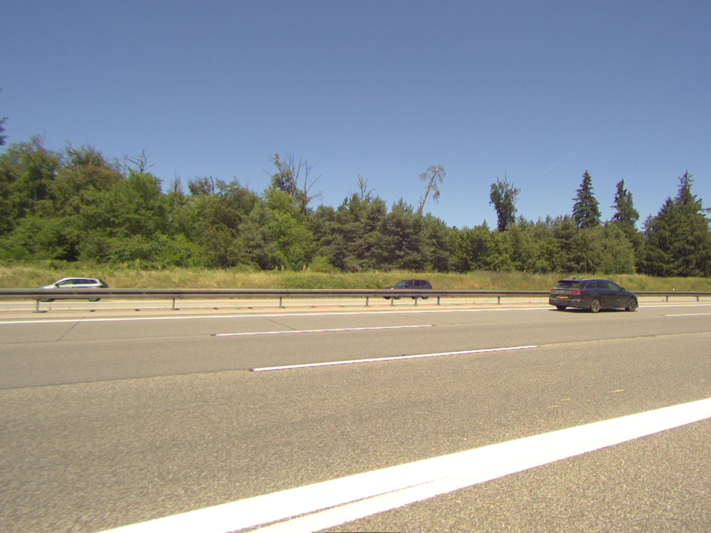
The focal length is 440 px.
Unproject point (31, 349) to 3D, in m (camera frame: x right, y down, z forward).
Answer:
(-5.41, 1.34, 7.44)

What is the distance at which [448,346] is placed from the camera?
337 inches

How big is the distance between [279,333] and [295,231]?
53.0 m

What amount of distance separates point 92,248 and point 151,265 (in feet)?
48.1

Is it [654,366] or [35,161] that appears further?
[35,161]

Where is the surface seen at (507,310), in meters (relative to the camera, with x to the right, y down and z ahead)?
(5.78, 1.60, 16.47)

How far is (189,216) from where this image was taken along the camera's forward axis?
7920 centimetres

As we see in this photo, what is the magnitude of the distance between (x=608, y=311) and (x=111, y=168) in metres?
65.4

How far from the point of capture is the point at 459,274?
169ft

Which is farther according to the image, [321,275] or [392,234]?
[392,234]

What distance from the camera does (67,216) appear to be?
5615 cm

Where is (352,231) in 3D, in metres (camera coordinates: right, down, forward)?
(-0.51, -5.41, 69.90)

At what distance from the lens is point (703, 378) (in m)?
6.19

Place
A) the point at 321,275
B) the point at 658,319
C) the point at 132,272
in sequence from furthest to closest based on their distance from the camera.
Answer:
the point at 321,275 → the point at 132,272 → the point at 658,319

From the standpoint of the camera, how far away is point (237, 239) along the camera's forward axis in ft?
183

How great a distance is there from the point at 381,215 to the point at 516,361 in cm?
5735

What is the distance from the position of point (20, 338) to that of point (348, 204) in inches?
2588

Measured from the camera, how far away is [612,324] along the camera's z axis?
12789mm

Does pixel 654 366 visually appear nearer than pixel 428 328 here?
Yes

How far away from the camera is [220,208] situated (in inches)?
2774

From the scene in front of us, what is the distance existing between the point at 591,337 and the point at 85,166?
6717 centimetres

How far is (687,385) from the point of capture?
5781 mm

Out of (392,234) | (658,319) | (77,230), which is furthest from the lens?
(392,234)
